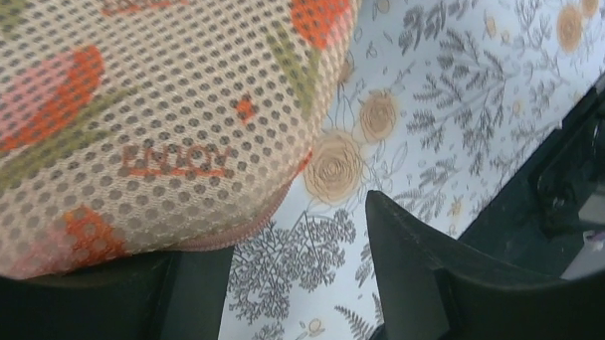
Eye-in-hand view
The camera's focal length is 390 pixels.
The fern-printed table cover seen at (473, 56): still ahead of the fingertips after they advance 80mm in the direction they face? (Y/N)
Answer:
Y
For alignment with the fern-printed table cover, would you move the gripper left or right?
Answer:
right
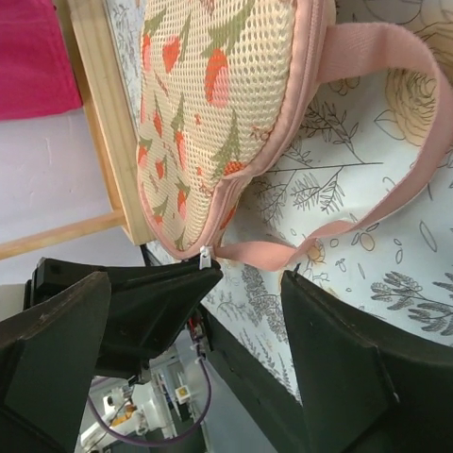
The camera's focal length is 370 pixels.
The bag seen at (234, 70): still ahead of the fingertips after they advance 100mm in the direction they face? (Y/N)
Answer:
N
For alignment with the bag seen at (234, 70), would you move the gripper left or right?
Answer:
right
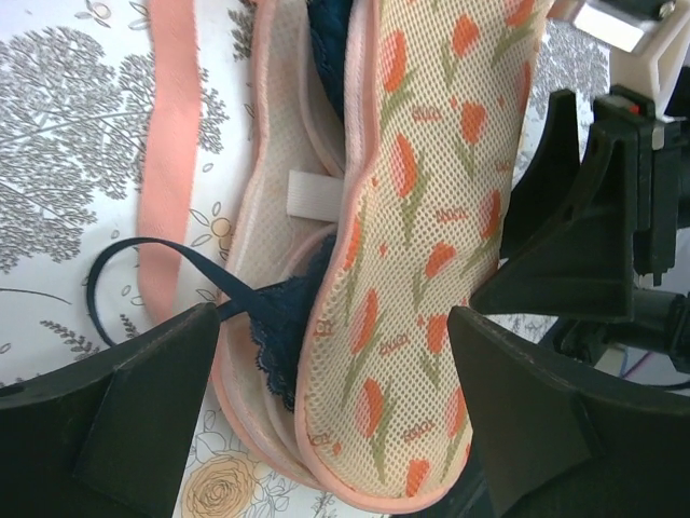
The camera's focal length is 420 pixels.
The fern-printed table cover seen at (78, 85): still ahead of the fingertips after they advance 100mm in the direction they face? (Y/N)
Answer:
N
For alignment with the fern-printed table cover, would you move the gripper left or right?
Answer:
left
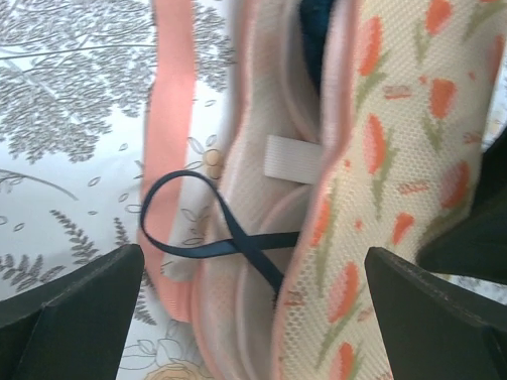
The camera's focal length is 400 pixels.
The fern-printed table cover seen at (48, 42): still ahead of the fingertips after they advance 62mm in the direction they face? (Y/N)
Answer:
Y
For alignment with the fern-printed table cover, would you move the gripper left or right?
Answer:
left
